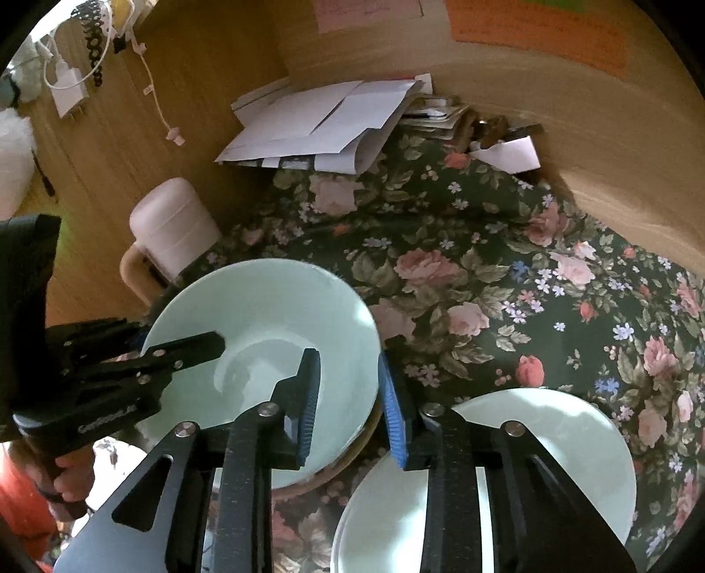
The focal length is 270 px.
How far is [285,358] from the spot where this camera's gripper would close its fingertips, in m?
0.052

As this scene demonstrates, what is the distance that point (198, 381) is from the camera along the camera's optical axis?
14.9cm

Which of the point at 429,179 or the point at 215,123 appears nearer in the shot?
the point at 429,179

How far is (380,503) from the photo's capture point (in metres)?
0.116

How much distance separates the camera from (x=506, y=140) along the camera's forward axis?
7.74 inches

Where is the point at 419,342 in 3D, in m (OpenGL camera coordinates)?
(0.058, -0.039, -0.204)

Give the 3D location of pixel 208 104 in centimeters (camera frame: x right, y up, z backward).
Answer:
(-17.0, 23.3, -24.7)

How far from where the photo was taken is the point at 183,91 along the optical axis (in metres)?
0.212

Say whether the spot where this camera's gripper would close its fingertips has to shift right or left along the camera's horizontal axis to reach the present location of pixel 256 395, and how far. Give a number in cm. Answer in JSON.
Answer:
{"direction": "left", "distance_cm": 5.6}

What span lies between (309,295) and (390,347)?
3.31 inches

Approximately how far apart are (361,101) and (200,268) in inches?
8.86

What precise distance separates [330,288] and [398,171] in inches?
5.53

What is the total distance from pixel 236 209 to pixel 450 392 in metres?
0.320

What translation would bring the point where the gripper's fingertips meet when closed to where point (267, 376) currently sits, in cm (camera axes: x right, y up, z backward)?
(-4.9, -1.6, -3.1)

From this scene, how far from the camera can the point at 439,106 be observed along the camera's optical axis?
216 millimetres

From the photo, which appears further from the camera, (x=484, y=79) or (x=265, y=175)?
(x=265, y=175)

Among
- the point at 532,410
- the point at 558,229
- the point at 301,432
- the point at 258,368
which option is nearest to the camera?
the point at 301,432

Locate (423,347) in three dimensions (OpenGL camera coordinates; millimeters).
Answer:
(60, -42, -201)

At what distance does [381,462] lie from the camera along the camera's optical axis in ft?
0.412

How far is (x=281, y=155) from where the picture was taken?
207 mm

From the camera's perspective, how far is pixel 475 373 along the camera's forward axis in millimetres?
176

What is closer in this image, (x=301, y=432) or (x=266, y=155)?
(x=301, y=432)

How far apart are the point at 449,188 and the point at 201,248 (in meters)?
0.247

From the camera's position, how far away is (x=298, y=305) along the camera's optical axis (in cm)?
16.4

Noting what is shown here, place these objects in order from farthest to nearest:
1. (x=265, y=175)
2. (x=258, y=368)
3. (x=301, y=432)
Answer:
(x=265, y=175), (x=258, y=368), (x=301, y=432)

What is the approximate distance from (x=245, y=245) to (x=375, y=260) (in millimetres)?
147

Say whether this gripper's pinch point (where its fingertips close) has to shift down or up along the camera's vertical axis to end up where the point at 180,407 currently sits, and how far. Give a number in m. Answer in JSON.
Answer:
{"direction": "down", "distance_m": 0.031}
